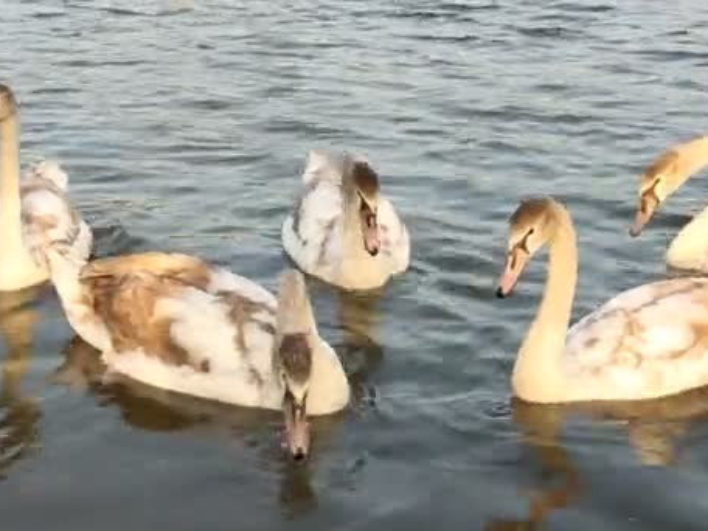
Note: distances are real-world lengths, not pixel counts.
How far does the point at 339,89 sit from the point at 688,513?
34.6ft

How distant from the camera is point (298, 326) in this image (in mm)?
8847

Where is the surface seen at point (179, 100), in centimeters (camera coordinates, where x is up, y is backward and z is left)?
(176, -1749, 186)

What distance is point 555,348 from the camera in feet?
30.8

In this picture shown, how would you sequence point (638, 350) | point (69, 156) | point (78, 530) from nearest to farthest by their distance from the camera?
point (78, 530), point (638, 350), point (69, 156)

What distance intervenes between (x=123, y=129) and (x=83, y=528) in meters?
8.65

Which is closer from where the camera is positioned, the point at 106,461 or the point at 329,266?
the point at 106,461

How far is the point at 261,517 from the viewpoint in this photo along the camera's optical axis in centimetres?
804

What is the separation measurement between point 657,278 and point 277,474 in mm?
4370

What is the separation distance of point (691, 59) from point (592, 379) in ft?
38.1

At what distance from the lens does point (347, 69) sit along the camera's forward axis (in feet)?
62.0

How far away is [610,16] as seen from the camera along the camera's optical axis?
22642 millimetres

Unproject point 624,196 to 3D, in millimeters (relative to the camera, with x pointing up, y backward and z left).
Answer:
(578, -13676, -2267)

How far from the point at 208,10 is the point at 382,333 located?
530 inches

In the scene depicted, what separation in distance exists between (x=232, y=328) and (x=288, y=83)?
906 centimetres

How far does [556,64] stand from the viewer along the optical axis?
19.3m

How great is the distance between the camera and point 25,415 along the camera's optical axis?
929 cm

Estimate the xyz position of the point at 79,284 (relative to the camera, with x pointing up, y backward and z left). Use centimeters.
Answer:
(-12, -1032, 173)

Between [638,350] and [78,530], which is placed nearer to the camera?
[78,530]

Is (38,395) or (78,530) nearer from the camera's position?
(78,530)

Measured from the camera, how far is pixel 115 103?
17303mm

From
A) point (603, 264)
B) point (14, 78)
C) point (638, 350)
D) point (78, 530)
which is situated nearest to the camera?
point (78, 530)

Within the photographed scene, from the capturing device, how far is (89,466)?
8.60 meters
